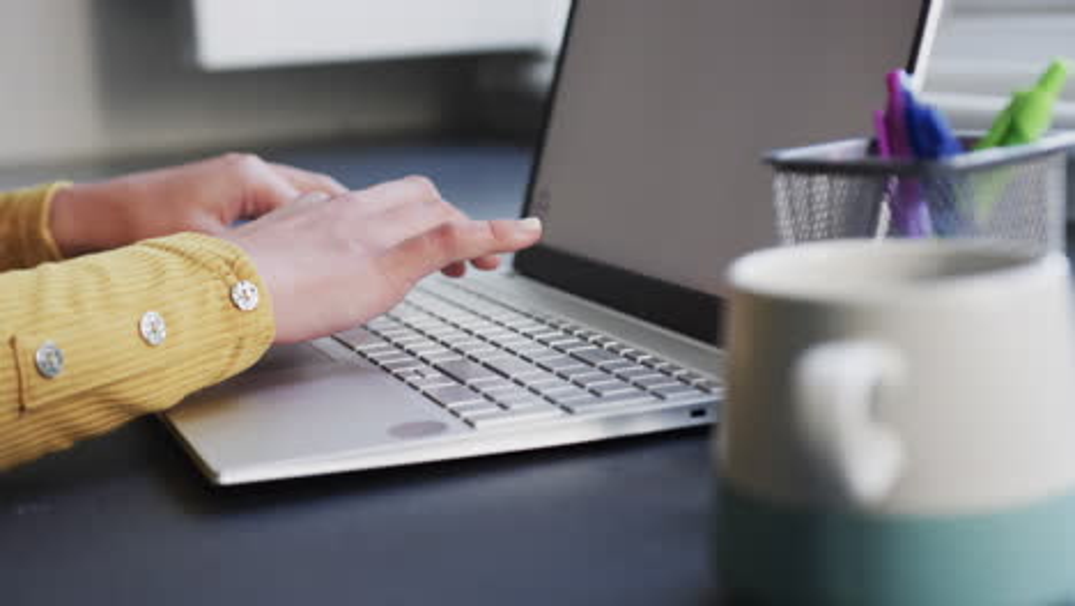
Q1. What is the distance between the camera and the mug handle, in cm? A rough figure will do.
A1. The camera is 71 cm from the mug handle.

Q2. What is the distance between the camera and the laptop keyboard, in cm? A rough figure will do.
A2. The camera is 105 cm from the laptop keyboard.

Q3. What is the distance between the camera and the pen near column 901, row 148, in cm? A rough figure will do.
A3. The camera is 91 cm from the pen near column 901, row 148.

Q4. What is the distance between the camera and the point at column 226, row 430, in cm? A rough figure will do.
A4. The camera is 97 cm from the point at column 226, row 430.

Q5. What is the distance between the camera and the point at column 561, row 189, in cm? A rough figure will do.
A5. The camera is 132 cm from the point at column 561, row 189.

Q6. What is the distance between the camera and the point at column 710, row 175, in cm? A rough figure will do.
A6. The camera is 115 cm from the point at column 710, row 175.

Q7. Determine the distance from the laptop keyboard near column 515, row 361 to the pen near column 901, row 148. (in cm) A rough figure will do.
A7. My estimate is 23 cm.

